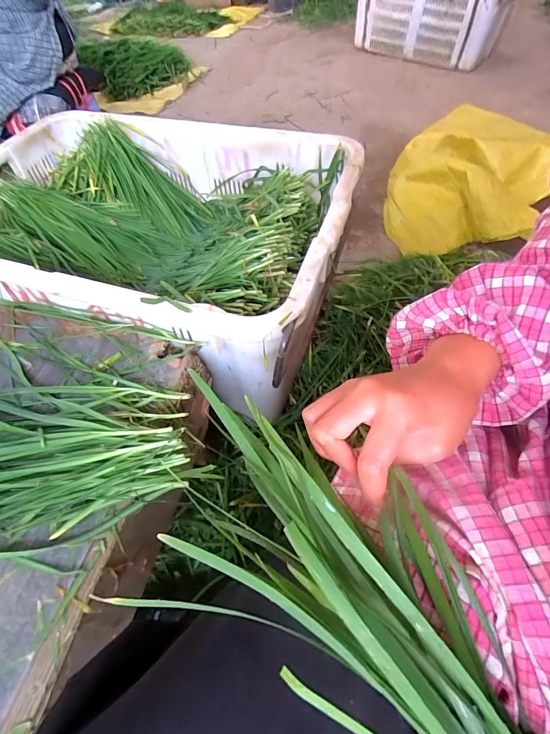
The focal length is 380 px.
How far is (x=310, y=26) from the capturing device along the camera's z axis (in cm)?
199.3

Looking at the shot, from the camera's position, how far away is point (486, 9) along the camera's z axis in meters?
1.417

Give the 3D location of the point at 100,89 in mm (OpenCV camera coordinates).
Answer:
(-757, -1208, 1550)

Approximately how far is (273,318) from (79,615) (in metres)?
0.329

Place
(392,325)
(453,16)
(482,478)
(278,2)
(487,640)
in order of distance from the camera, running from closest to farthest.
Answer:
(487,640) < (482,478) < (392,325) < (453,16) < (278,2)

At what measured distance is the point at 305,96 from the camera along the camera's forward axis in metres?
1.597

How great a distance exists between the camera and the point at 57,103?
3.657ft

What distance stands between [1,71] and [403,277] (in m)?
1.289

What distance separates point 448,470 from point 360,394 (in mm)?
74

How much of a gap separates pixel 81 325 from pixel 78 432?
0.192 m

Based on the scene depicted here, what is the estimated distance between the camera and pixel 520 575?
0.624 feet

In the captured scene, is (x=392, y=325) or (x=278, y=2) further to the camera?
(x=278, y=2)

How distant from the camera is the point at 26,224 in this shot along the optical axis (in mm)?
673

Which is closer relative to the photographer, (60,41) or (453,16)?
(60,41)

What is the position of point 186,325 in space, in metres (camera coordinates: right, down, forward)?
(-0.103, -0.050, 0.437)

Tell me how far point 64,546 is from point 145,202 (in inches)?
25.32

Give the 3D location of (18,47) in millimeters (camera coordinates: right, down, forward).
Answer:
(-741, -924, 1017)

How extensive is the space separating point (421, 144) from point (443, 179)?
12.0 cm

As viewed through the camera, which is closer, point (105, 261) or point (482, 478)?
point (482, 478)

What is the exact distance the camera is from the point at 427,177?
100.8cm

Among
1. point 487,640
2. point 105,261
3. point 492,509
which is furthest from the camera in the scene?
point 105,261

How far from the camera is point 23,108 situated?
3.681 ft

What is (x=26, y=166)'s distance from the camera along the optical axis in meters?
0.733
